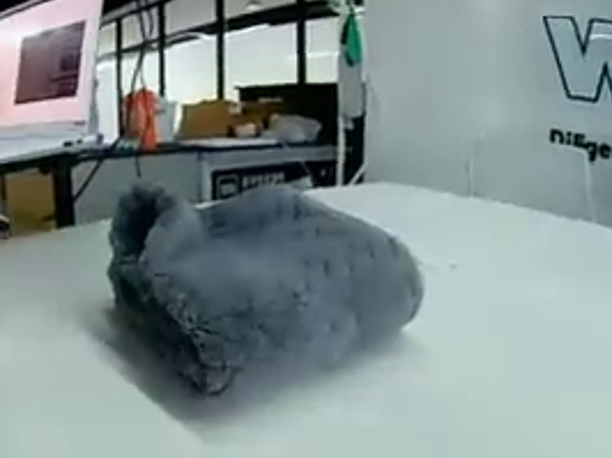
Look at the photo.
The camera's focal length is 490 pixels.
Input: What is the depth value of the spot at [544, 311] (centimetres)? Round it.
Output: Approx. 41 centimetres.
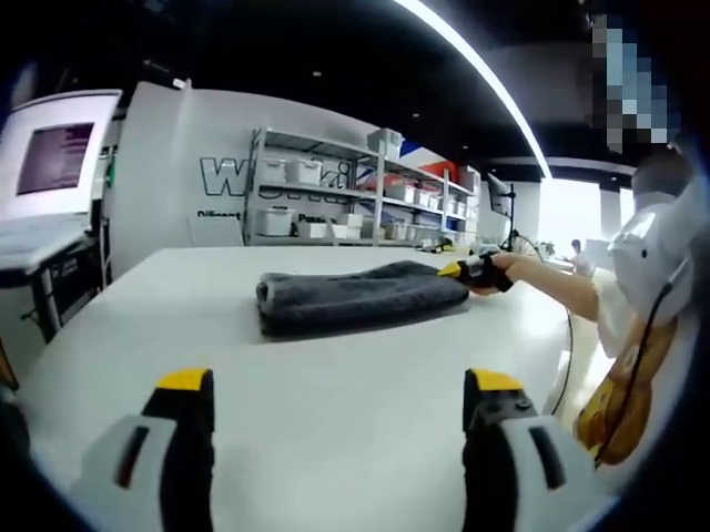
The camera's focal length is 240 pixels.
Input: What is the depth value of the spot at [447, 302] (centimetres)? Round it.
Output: Approx. 40 centimetres.
